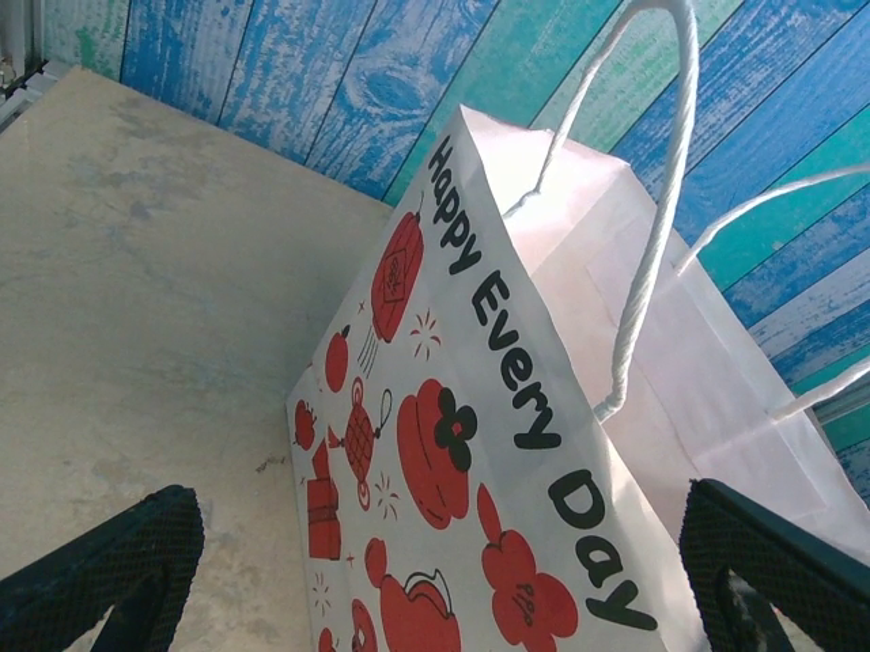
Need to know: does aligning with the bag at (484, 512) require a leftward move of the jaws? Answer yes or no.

no

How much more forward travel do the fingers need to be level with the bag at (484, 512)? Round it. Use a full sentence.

The axial distance from the jaws to the bag at (484, 512) is 0.06 m.

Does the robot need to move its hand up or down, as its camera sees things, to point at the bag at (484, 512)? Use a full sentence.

For pointing at the bag at (484, 512), the required shift in the wrist image is down.

